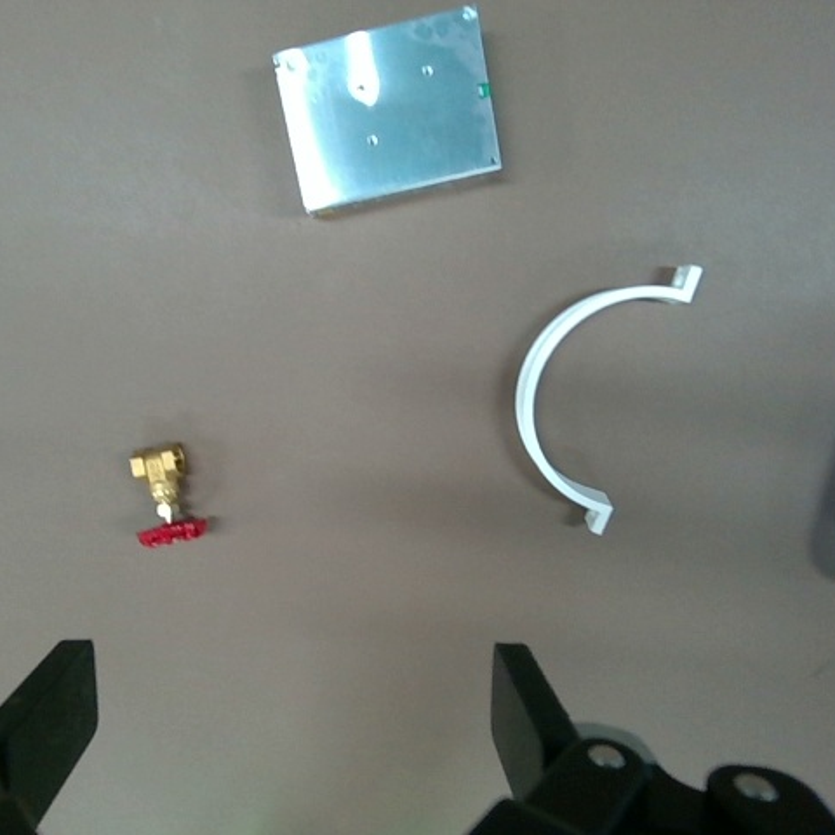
To be in line with the silver plate near x=387, y=105, the fingertips should slide 1.7 inches right.
In the pointing direction, the distance still to close between the jaws and the white curved clip near x=681, y=294 is 12.0 inches.
Measured sideways from the fingers, the position of the white curved clip near x=681, y=294 is 9.6 inches right.
Looking down the gripper's axis, the fingertips are behind the silver plate near x=387, y=105 by 11.2 inches.
In the tool frame, the up-or-down offset from the tool line to the silver plate near x=387, y=105 is 9.5 inches up.
